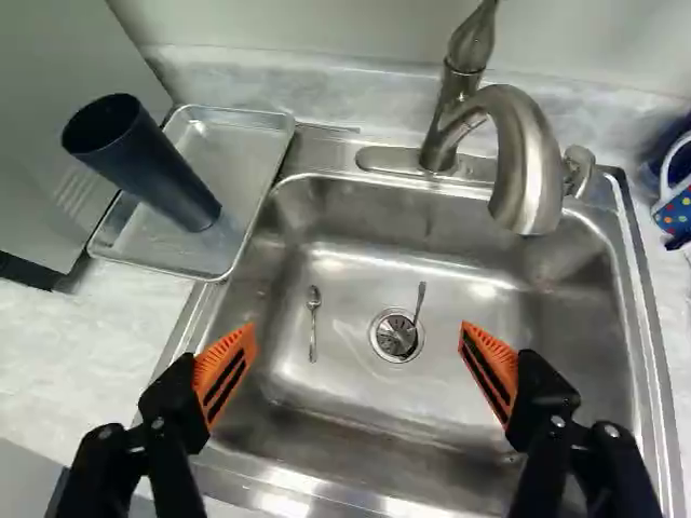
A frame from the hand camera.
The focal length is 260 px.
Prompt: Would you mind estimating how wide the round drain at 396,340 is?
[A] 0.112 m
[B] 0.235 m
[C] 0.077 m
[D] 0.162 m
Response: A

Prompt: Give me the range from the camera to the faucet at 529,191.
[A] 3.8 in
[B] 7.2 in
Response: B

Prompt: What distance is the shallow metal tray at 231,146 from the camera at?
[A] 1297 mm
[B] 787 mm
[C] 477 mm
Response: C

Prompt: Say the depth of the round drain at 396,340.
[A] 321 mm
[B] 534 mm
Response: B

